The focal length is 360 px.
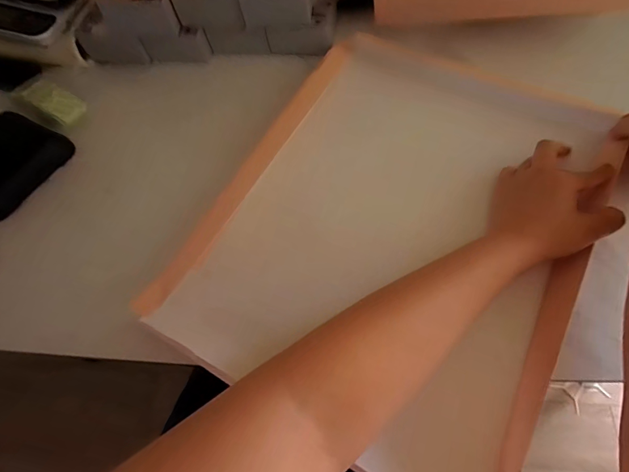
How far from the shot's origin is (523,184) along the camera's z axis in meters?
0.335

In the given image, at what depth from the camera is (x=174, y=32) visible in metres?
0.465

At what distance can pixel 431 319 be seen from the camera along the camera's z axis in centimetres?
25.0

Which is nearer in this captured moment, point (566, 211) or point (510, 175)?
point (566, 211)

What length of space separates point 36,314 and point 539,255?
1.637 feet

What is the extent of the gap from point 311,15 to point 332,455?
480 millimetres

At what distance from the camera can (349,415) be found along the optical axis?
0.717 ft

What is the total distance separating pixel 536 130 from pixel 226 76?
16.78 inches

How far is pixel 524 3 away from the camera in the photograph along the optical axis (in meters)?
0.415

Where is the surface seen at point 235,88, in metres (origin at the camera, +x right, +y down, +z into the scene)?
(-0.110, -0.212, 0.514)

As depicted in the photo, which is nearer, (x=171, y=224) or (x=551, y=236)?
(x=551, y=236)

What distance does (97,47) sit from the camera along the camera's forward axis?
1.634ft

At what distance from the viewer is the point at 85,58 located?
0.502 meters

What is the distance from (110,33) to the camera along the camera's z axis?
0.478 metres

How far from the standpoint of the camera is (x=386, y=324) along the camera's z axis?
231mm

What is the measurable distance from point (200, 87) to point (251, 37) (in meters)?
0.099

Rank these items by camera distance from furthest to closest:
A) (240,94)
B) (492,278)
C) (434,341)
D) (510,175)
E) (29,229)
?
(240,94)
(29,229)
(510,175)
(492,278)
(434,341)

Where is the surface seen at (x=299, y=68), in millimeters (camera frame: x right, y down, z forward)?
(-20, -240, 506)

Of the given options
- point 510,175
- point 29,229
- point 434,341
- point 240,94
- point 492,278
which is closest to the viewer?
point 434,341

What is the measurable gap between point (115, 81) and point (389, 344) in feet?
1.611

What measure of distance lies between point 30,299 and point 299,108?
354 millimetres

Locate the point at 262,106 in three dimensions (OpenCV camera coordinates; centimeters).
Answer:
(-7.2, -18.6, 51.5)

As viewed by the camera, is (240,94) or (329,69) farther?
(240,94)
